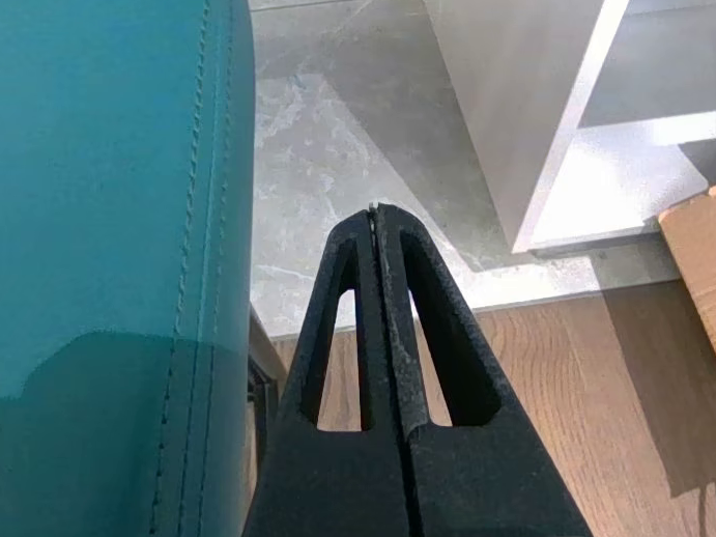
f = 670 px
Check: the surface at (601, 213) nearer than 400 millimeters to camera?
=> nope
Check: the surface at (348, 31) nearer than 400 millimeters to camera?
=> nope
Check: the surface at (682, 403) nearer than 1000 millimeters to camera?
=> yep
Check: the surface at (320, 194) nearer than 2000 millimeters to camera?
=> yep
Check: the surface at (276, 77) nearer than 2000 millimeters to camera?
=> yep
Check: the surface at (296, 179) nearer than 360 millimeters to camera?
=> nope
